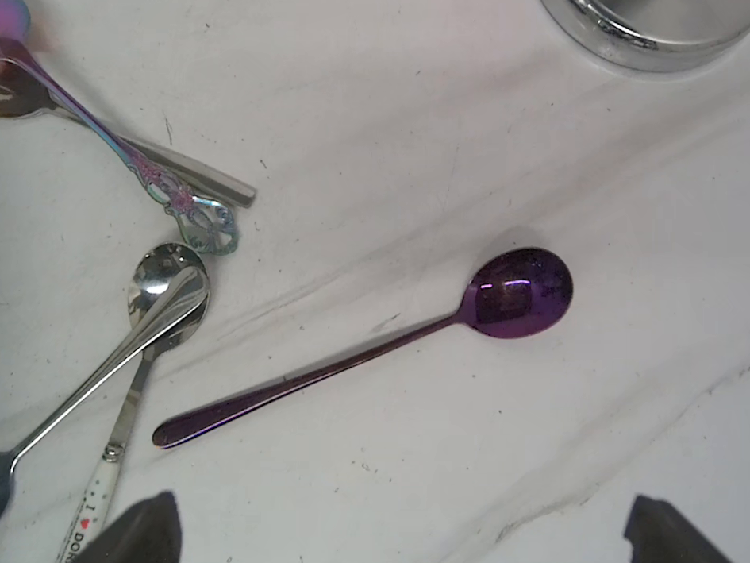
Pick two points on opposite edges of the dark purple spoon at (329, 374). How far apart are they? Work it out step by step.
True size ≈ 20.6 cm
Endpoints: (161, 447), (569, 272)
Size in the image = √((569 - 161)² + (447 - 272)²) = 444 px
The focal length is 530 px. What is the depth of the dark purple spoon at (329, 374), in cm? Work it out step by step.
Distance = focal length × true size / size in the image = 530 × 20.6 / 444 = 24.6 cm
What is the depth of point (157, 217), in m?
0.27
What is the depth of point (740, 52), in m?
0.31
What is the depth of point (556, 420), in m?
0.26
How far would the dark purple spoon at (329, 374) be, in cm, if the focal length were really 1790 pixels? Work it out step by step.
Distance = focal length × true size / size in the image = 1790 × 20.6 / 444 = 83.0 cm
